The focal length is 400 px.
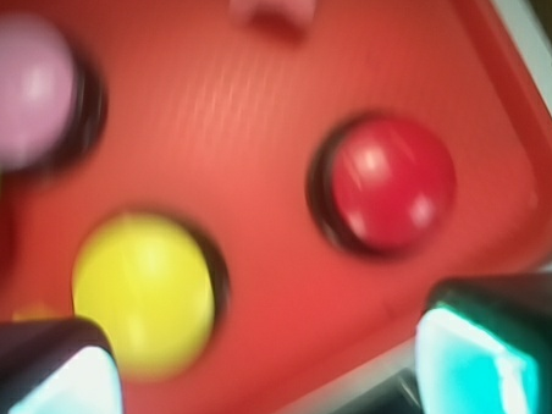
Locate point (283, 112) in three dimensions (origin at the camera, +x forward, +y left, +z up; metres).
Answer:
(0.244, -0.005, 0.057)

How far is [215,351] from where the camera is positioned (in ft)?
0.76

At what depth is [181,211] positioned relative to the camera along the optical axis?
0.771 ft

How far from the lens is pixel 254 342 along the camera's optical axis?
236 millimetres

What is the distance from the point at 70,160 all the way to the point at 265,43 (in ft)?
0.44

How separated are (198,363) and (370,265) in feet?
0.38

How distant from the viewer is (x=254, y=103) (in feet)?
0.79

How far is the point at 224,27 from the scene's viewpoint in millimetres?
242

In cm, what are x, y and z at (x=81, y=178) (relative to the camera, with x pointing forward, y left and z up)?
(23.0, 11.3, 1.6)

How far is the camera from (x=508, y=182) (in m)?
0.26

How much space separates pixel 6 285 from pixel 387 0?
0.29 m

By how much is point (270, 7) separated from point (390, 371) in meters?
0.23

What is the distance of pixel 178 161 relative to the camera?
23.6 centimetres

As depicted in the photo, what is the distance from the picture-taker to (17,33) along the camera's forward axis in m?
0.21

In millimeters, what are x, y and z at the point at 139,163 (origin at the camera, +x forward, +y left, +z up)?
(234, 80, 26)

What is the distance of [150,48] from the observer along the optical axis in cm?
23.7

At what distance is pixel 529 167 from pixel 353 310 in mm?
150

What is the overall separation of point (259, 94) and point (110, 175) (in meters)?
0.10
